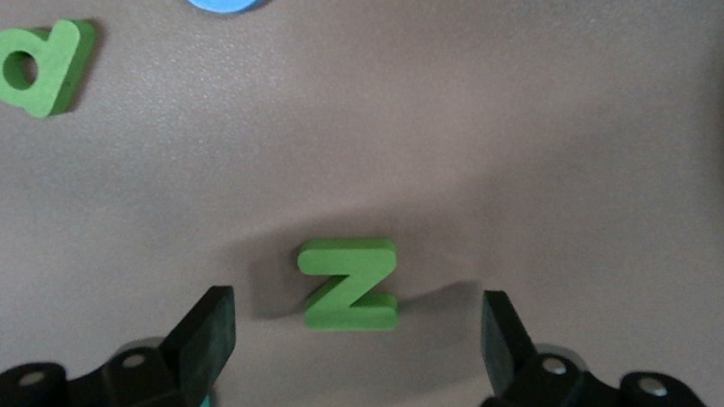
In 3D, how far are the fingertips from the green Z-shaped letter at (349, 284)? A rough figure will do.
About 2 cm
